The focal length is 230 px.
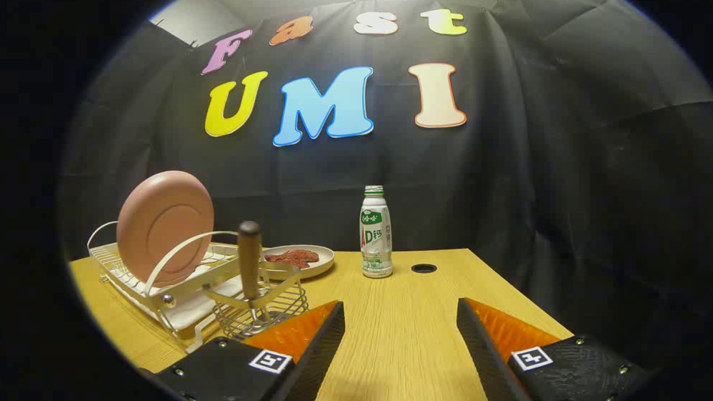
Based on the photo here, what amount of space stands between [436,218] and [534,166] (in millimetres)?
370

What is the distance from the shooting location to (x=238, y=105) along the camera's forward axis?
0.763 metres

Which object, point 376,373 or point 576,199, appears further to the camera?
point 576,199

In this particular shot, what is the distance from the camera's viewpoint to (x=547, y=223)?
516 mm

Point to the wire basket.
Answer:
[260, 309]

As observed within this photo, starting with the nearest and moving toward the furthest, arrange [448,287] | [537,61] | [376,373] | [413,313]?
1. [376,373]
2. [413,313]
3. [448,287]
4. [537,61]

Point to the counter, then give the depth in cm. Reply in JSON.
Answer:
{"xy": [402, 344], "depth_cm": 19.6}

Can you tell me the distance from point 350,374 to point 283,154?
69.9 centimetres

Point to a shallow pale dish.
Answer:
(324, 260)

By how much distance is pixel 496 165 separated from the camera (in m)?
0.599

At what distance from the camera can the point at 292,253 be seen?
0.549 m

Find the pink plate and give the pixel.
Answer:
[165,226]

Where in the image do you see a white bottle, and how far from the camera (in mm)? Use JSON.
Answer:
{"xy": [376, 234], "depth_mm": 413}

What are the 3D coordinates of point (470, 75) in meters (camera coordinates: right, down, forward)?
(0.355, -0.497, 0.616)

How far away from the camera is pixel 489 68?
0.602 metres

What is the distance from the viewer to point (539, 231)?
0.552m

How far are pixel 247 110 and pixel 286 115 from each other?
0.615ft

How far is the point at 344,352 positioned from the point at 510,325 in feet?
0.569

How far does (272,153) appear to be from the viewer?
728 mm

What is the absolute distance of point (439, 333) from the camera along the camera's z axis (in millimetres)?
208

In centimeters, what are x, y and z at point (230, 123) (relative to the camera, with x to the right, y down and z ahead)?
(-50.1, -33.7, 76.3)

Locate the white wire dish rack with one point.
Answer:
(146, 289)

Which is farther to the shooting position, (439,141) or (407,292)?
(439,141)
